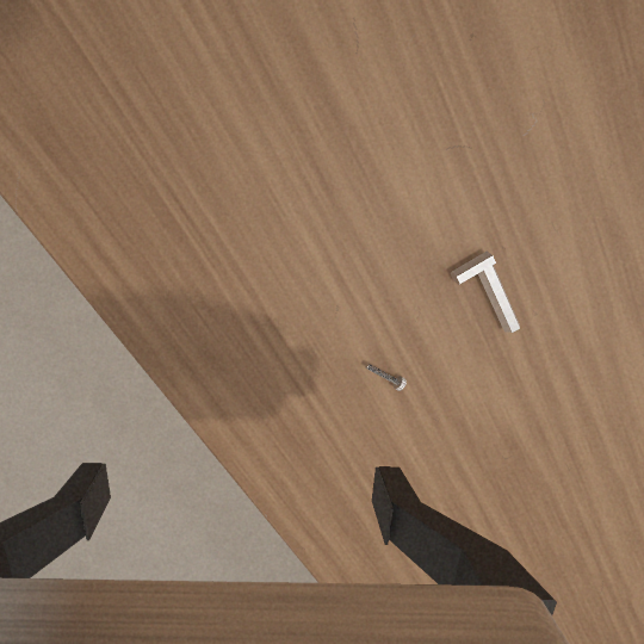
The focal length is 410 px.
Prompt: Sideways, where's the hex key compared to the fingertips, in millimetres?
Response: 109 mm right

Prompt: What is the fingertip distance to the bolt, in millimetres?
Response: 96 mm

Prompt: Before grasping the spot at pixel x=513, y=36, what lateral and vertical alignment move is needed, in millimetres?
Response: 102 mm right, then 152 mm up

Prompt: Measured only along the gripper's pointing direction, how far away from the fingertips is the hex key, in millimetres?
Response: 62 mm

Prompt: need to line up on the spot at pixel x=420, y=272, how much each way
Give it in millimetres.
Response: 78 mm right, then 61 mm up

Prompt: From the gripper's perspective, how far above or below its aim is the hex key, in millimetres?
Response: 56 mm up

